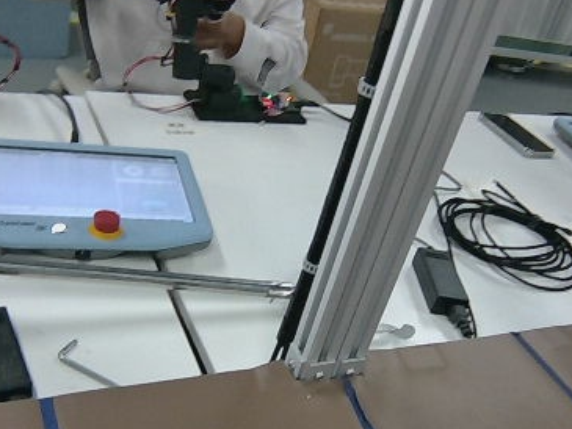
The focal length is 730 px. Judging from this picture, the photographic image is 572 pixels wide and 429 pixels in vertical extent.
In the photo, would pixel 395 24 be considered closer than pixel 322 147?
Yes

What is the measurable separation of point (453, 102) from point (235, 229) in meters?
0.430

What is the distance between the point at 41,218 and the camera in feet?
2.454

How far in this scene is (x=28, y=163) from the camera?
818mm

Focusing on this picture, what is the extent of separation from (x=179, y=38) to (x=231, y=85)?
12.1cm

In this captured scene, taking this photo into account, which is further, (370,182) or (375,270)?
(375,270)

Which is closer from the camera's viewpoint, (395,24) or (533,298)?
(395,24)

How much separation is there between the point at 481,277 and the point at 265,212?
11.03 inches

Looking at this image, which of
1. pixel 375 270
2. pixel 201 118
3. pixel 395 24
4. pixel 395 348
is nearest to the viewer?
pixel 395 24

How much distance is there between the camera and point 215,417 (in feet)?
1.763

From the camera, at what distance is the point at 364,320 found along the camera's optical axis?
601 mm

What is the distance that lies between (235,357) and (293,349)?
84mm

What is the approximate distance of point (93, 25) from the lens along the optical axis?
110.7cm

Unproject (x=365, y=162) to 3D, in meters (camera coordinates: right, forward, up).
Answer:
(0.056, 0.511, 0.037)

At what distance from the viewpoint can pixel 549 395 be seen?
63.7 centimetres

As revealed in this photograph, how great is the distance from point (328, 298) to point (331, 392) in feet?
0.262

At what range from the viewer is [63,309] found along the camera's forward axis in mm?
673

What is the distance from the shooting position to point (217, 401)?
1.801 ft

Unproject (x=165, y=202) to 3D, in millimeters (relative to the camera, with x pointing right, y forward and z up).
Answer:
(-135, 820, 13)

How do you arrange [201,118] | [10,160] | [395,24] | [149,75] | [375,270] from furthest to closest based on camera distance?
[149,75] > [201,118] > [10,160] > [375,270] > [395,24]

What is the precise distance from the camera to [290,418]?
551 millimetres

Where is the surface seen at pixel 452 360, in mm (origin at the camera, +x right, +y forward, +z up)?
(150, 643, -132)

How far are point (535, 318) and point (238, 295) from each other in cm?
35.5
